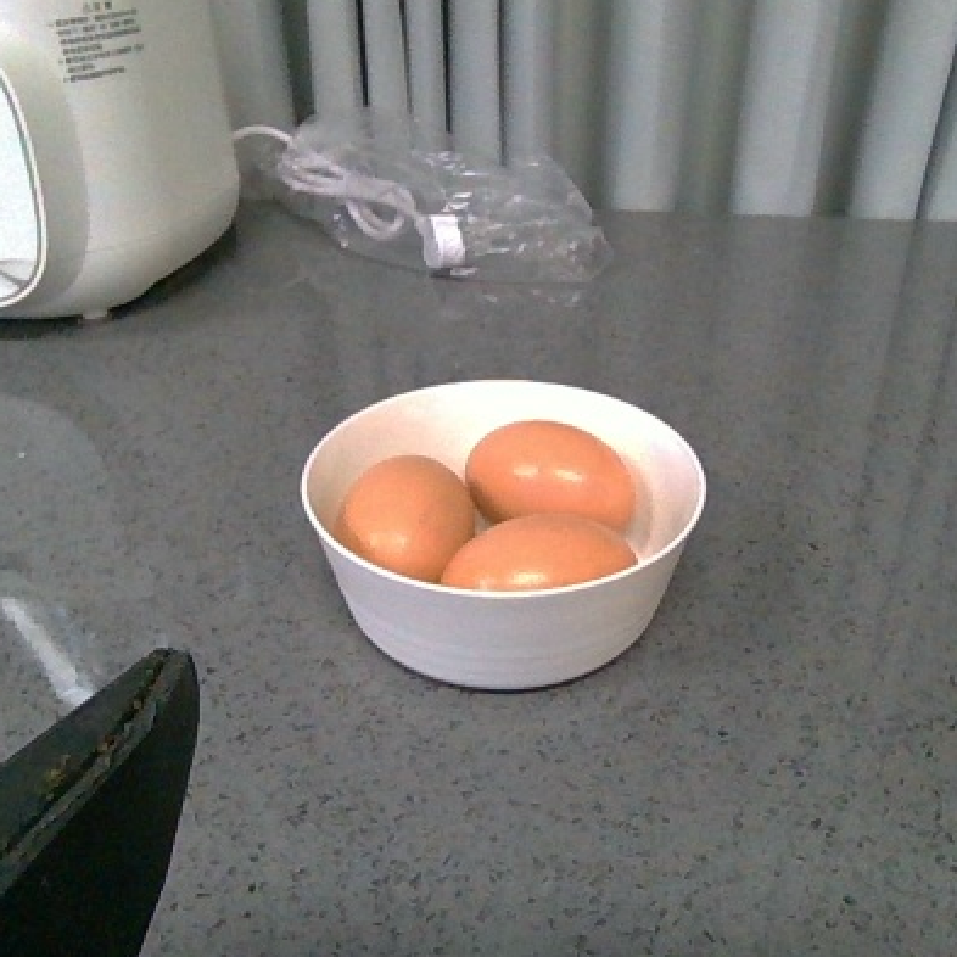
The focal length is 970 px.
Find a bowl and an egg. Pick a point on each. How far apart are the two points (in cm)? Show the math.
Bowl: pixel (459, 636), depth ≈ 24.9 cm
Egg: pixel (534, 551), depth ≈ 25.6 cm
Difference across the image ≈ 2.9 cm
Depth difference = 25.6 - 24.9 = 0.7 cm
Distance = √(difference across the image² + depth difference²) = √(2.9² + 0.7²) = 3.0 cm
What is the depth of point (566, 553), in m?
0.255
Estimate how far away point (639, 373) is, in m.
0.455
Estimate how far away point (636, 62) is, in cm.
64.6
